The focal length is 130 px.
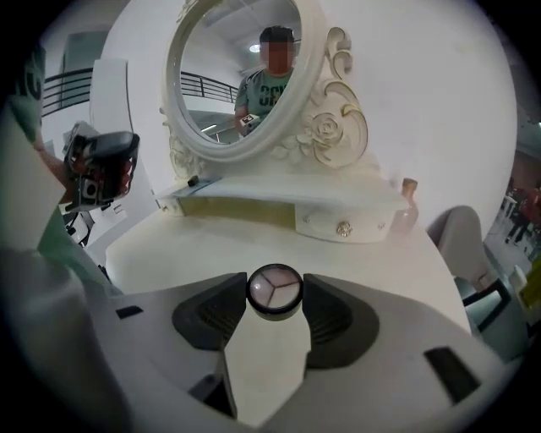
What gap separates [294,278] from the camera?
8.9cm

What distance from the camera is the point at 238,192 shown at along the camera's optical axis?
0.251m

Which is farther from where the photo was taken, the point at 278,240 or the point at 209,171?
the point at 209,171

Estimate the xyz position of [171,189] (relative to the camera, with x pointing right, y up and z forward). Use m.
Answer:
(-0.387, 0.091, 0.406)

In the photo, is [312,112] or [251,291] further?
[312,112]

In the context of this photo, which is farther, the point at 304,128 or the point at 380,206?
the point at 304,128

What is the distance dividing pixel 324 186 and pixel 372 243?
0.138 meters

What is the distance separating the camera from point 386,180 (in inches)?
8.64

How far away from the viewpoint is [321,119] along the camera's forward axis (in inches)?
8.19

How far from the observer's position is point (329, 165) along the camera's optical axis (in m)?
0.258

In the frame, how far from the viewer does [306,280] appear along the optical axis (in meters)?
0.083

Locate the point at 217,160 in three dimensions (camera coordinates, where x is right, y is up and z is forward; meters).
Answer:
(-0.164, 0.159, 0.345)

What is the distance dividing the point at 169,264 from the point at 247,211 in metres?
0.239

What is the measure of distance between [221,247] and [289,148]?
265 millimetres

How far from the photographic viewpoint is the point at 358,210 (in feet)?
0.552

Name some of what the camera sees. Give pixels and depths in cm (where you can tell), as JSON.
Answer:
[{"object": "round compact", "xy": [275, 290], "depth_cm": 8.6}, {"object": "pink bottle", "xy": [407, 199]}]

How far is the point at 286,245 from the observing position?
0.231m

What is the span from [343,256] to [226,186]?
0.295m
